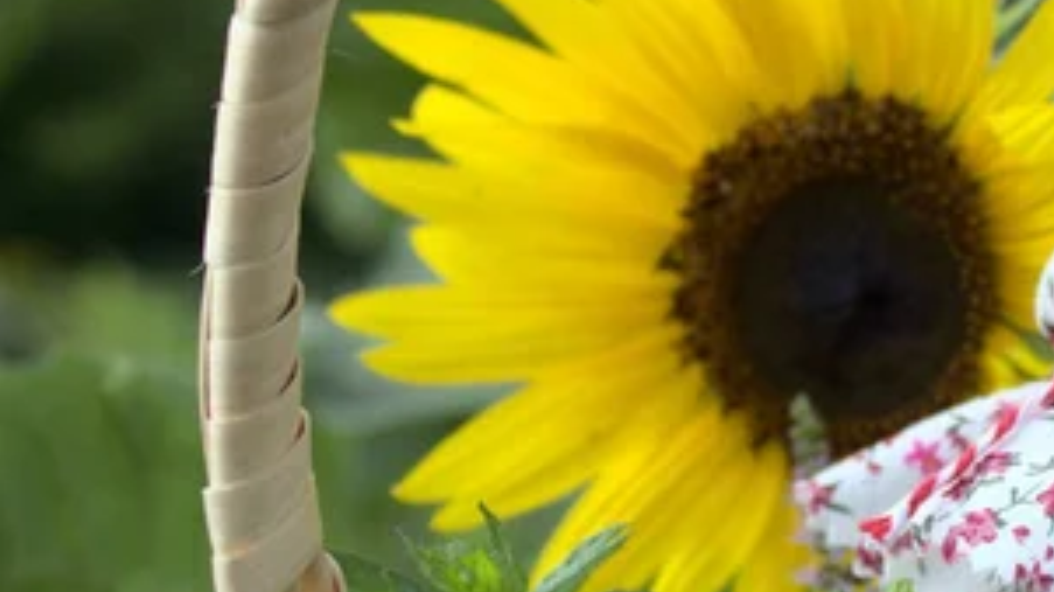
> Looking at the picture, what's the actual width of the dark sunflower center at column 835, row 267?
About 2.2 inches.
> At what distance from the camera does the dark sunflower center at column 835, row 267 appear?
About 25.0 inches.
